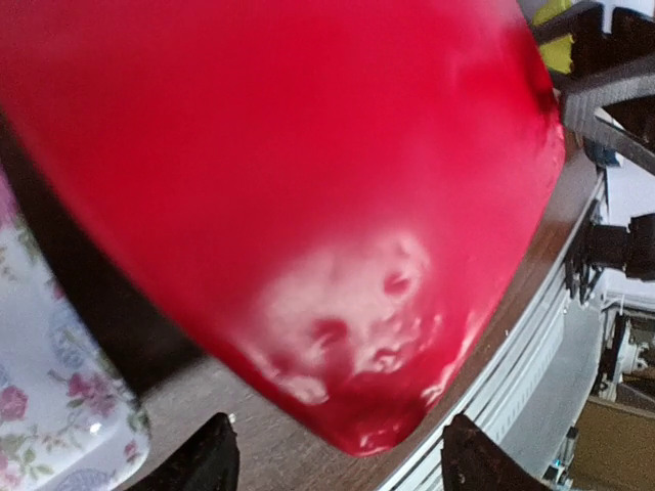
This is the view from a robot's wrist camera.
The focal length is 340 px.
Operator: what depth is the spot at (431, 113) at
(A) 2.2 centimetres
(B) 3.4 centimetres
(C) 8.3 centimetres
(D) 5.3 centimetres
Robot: C
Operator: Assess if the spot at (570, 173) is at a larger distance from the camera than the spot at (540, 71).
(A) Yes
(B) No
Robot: A
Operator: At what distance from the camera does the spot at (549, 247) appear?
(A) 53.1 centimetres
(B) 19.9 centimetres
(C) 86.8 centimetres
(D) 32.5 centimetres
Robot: D
